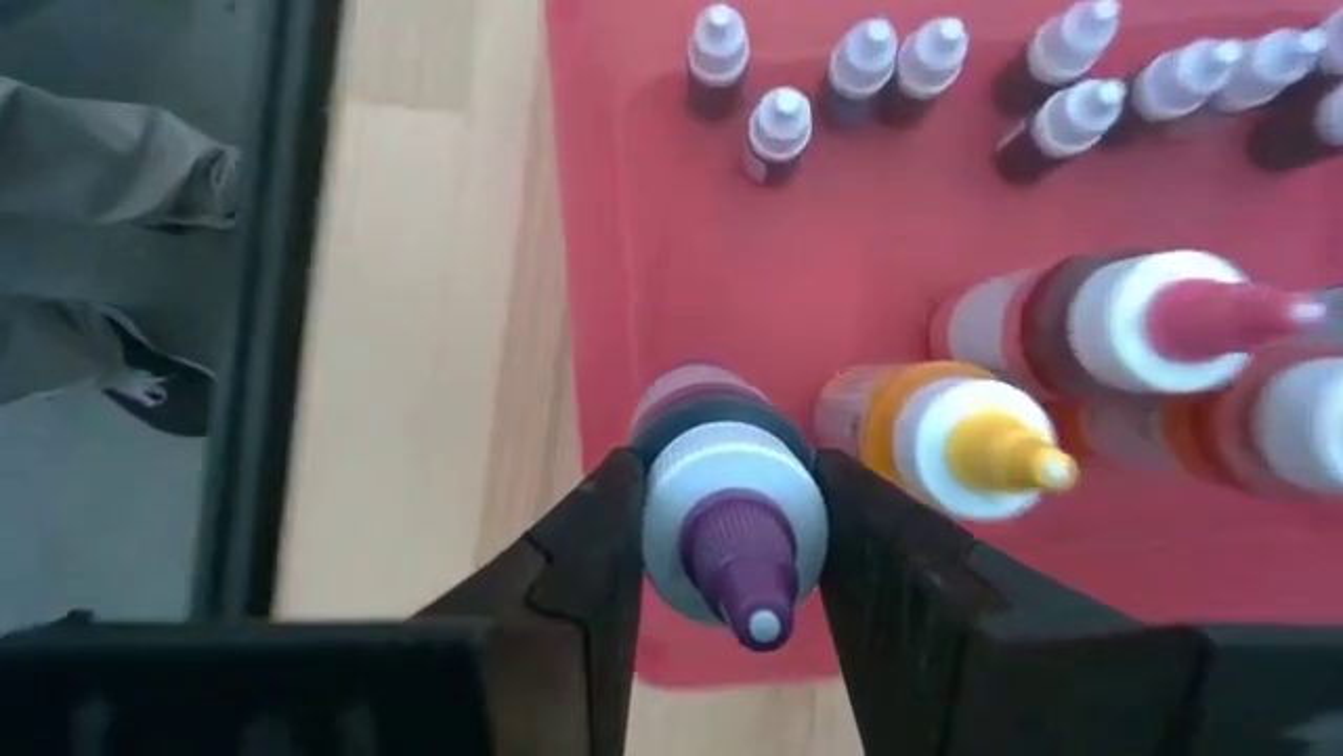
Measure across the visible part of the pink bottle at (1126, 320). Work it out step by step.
Physical size ≈ 2.8 cm
Edges: (1123, 257), (1130, 393)
Apparent size = sqrt((1130 - 1123)^2 + (393 - 257)^2) = 136 px
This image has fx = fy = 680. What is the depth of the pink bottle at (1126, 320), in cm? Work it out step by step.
Depth = focal length * physical size / apparent size = 680 * 2.8 / 136 = 14.0 cm
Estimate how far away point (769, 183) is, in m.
0.225
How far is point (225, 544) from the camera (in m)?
0.234
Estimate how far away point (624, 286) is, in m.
0.228
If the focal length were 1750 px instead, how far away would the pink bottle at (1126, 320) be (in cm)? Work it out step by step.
Depth = focal length * physical size / apparent size = 1750 * 2.8 / 136 = 36.0 cm
